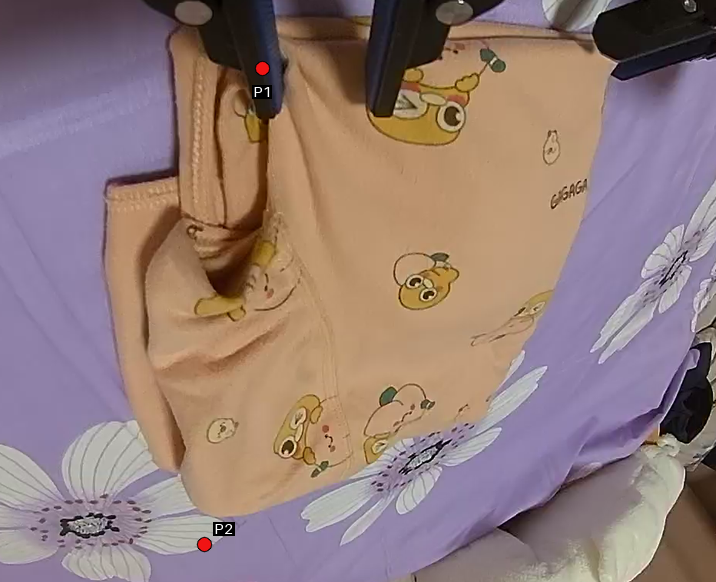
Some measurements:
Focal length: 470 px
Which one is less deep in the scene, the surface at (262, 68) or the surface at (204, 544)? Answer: the surface at (262, 68)
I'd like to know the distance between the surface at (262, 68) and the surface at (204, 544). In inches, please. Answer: around 15.1 in
